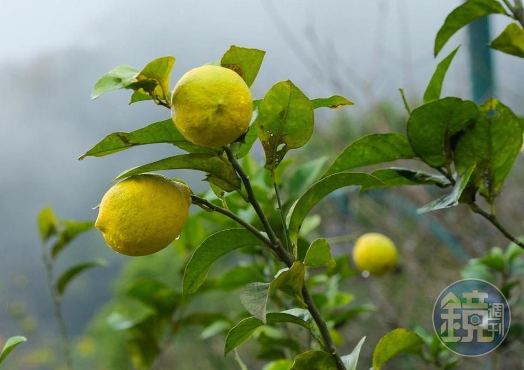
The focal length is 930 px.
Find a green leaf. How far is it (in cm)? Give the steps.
Pixel: (143, 139)
Opposite edges: (79, 157), (215, 150)
Apparent span = sqrt((215 - 79)^2 + (157 - 150)^2) = 136 px
True span: about 10.3 cm
Distance from the camera = focal length * true span / apparent span = 930 * 10.3 / 136 = 70.4 cm
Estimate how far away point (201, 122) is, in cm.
64.7
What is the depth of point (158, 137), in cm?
70.1
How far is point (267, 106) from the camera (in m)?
0.720
